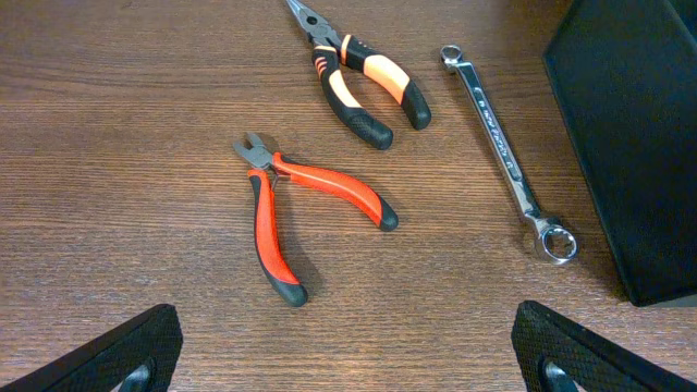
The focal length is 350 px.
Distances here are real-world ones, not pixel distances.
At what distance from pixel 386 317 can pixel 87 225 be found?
17.6cm

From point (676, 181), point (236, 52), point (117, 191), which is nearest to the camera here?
point (676, 181)

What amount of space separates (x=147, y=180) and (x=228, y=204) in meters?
0.055

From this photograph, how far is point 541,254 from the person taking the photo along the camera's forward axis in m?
0.188

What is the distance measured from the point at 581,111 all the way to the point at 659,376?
202mm

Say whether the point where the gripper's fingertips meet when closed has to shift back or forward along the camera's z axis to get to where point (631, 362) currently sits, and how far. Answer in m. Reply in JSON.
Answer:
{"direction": "back", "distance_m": 0.034}

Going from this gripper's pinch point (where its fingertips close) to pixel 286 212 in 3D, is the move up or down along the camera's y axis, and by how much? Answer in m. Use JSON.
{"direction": "up", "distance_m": 0.024}

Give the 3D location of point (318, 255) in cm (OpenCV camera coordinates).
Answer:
(-1.7, 3.2, 19.2)

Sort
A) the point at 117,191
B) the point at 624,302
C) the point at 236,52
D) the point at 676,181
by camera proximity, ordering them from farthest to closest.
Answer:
the point at 236,52 → the point at 117,191 → the point at 624,302 → the point at 676,181

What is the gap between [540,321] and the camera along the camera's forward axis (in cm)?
8.2

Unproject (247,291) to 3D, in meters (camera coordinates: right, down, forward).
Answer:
(-0.053, 0.049, 0.184)

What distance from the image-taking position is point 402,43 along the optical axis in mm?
269

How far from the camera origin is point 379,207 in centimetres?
19.1

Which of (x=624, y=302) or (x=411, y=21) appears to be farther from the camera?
(x=411, y=21)

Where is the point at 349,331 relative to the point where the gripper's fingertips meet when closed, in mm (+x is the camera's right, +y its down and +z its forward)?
(1, 33, 79)

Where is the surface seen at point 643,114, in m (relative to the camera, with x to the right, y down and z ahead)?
(0.141, -0.039, 0.169)

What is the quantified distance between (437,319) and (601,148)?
13.6 cm

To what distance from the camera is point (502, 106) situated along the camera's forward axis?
0.784ft

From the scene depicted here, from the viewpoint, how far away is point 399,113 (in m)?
0.237

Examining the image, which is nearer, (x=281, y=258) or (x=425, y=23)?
(x=281, y=258)

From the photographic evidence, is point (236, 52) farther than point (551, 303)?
Yes

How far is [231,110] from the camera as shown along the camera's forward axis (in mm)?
240

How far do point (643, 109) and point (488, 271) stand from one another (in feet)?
0.354

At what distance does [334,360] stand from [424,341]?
0.145ft

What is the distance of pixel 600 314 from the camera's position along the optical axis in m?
0.176

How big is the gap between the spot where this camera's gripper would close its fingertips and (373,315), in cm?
8.7

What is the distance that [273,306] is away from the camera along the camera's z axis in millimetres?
180
